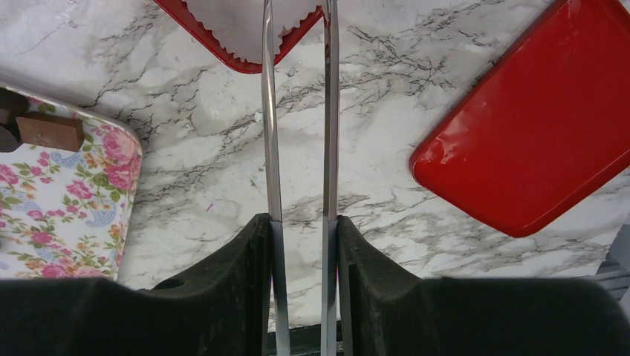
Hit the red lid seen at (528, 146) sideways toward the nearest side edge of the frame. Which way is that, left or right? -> right
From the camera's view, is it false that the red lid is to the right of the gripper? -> no
